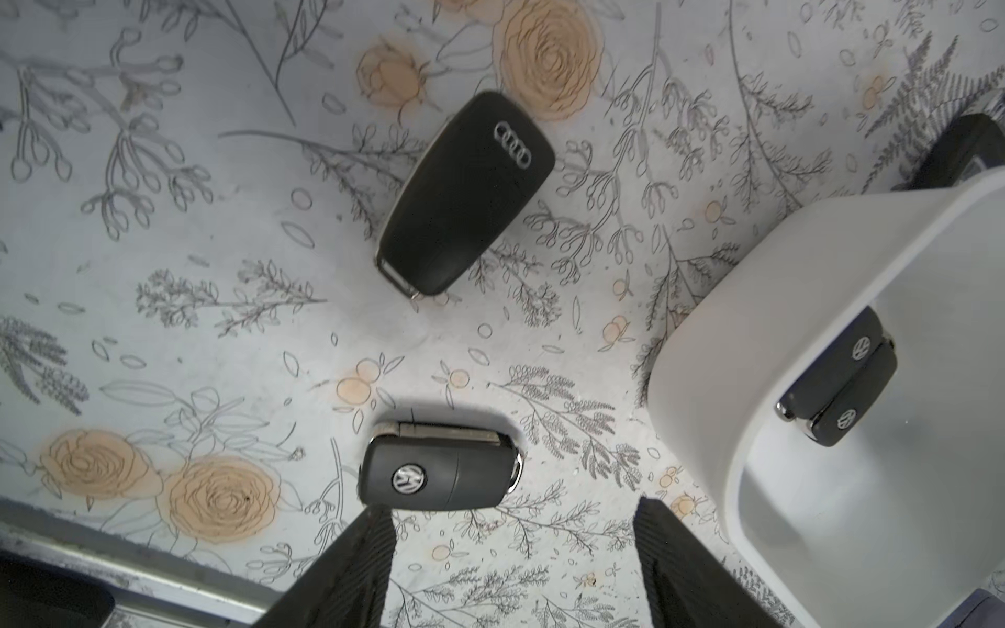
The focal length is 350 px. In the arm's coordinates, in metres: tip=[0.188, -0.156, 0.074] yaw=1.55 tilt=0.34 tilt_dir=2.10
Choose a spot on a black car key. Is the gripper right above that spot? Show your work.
Black car key: at (441, 472)
Going straight down, the gripper lands at: (465, 393)
Error right in the picture ≈ -0.015 m
Error up in the picture ≈ -0.023 m
Picture right, in the arm's axes = (cos(yaw), sin(yaw)) = (cos(1.55), sin(1.55)) = (0.021, 1.000)
Picture up, in the arm's axes = (-sin(yaw), cos(yaw)) = (-1.000, 0.021)
Move = error right · picture right + error up · picture up = -0.015 · (0.021, 1.000) + (-0.023) · (-1.000, 0.021) = (0.023, -0.015) m
Goal = tip + move = (0.188, -0.156) + (0.023, -0.015) = (0.211, -0.171) m
Length of the move = √(0.023² + (-0.015)²) = 0.027 m
Lined up (within 0.02 m)? 0.027 ≥ 0.02, so no
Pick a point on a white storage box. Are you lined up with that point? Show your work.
White storage box: at (706, 380)
Going straight down, the gripper lands at: (465, 393)
Error right in the picture ≈ 0.085 m
Error up in the picture ≈ 0.015 m
Picture right, in the arm's axes = (cos(yaw), sin(yaw)) = (cos(1.55), sin(1.55)) = (0.021, 1.000)
Picture up, in the arm's axes = (-sin(yaw), cos(yaw)) = (-1.000, 0.021)
Move = error right · picture right + error up · picture up = 0.085 · (0.021, 1.000) + 0.015 · (-1.000, 0.021) = (-0.013, 0.085) m
Goal = tip + move = (0.188, -0.156) + (-0.013, 0.085) = (0.175, -0.071) m
Length of the move = √((-0.013)² + 0.085²) = 0.086 m
Lined up (within 0.02 m)? 0.086 ≥ 0.02, so no
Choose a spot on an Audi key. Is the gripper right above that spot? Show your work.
Audi key: at (467, 190)
Going straight down, the gripper lands at: (465, 393)
Error right in the picture ≈ -0.001 m
Error up in the picture ≈ 0.079 m
Picture right, in the arm's axes = (cos(yaw), sin(yaw)) = (cos(1.55), sin(1.55)) = (0.021, 1.000)
Picture up, in the arm's axes = (-sin(yaw), cos(yaw)) = (-1.000, 0.021)
Move = error right · picture right + error up · picture up = -0.001 · (0.021, 1.000) + 0.079 · (-1.000, 0.021) = (-0.079, 0.001) m
Goal = tip + move = (0.188, -0.156) + (-0.079, 0.001) = (0.109, -0.155) m
Length of the move = √((-0.079)² + 0.001²) = 0.079 m
Lined up (within 0.02 m)? 0.079 ≥ 0.02, so no
